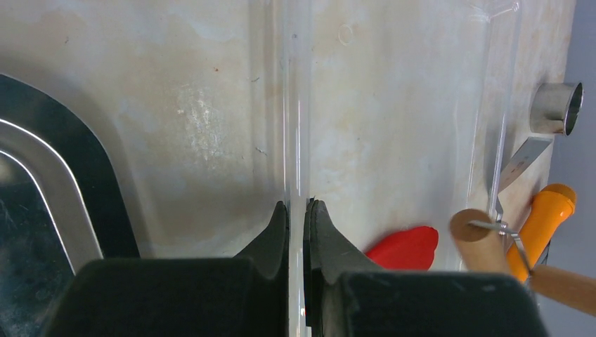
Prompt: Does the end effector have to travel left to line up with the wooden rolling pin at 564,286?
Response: No

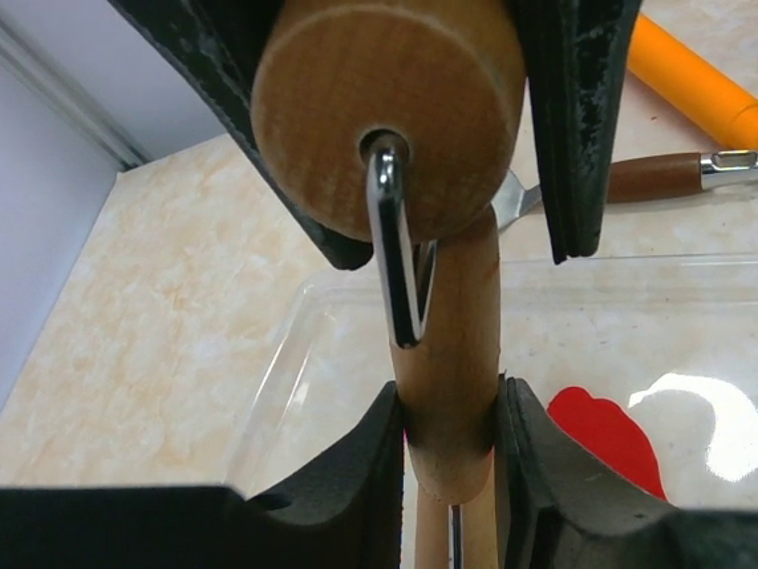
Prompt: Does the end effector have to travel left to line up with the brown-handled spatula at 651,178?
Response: No

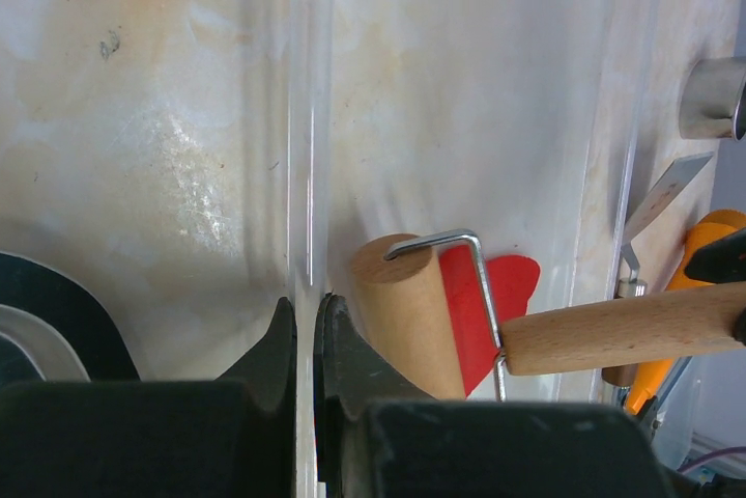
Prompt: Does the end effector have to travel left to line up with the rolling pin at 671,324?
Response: No

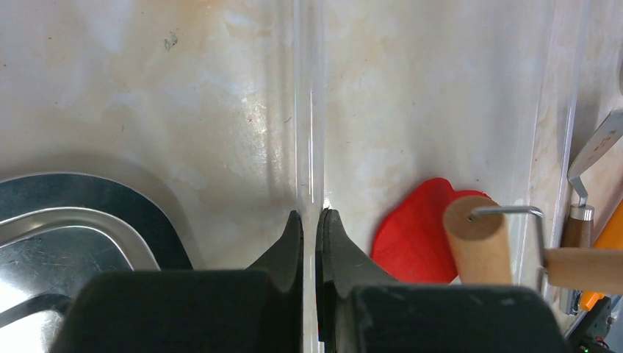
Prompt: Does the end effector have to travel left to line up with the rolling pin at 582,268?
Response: No

